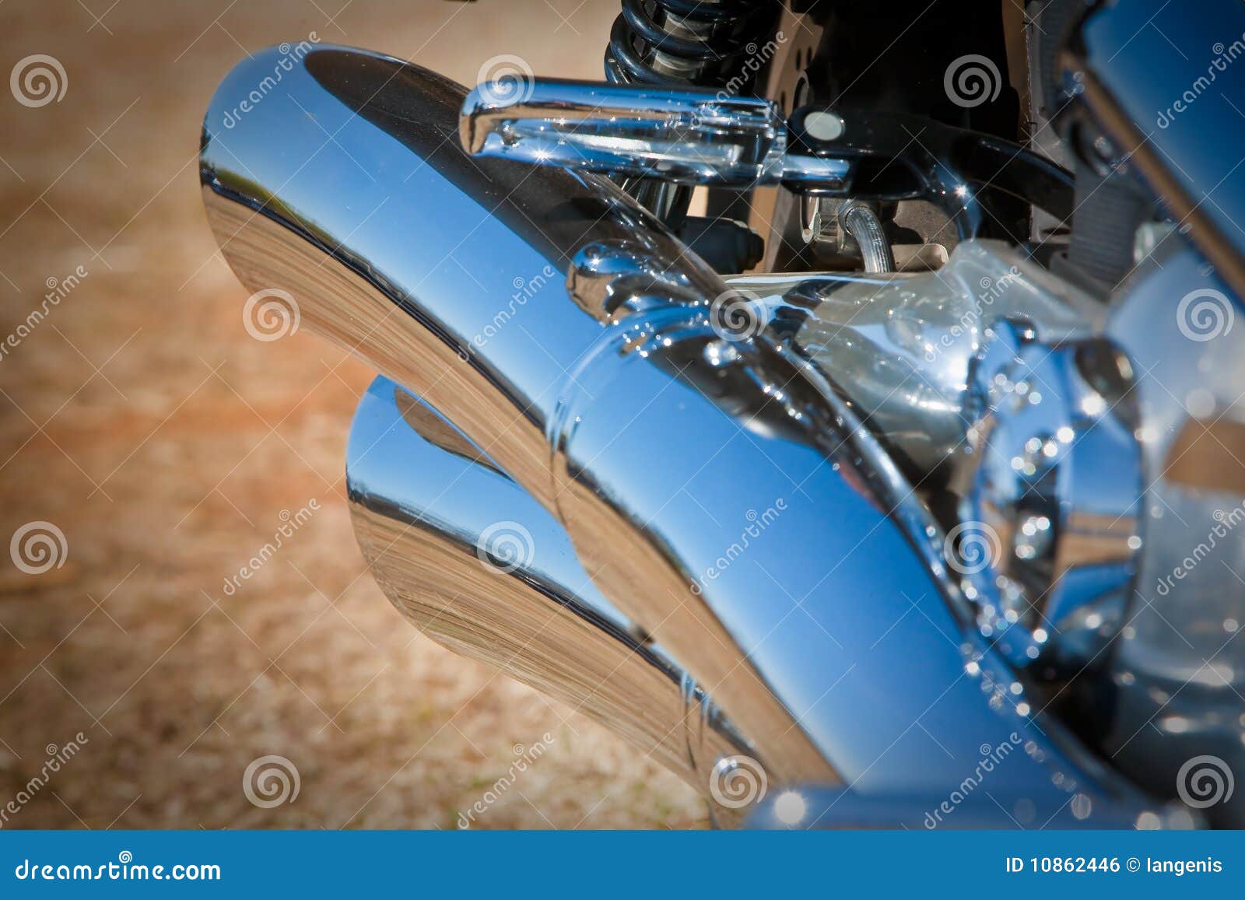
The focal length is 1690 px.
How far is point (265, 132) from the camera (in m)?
0.75
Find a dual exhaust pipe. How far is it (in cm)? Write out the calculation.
Position in the image: (611, 457)
Edge pixels: (223, 91), (1097, 823)
Apparent size = √((1097 - 223)² + (823 - 91)²) = 1140 px
Physical size ≈ 45.0 cm
Distance from the camera = focal length × physical size / apparent size = 1690 × 45.0 / 1140 = 66.7 cm
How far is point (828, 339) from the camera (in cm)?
66.7
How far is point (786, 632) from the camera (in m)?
0.59
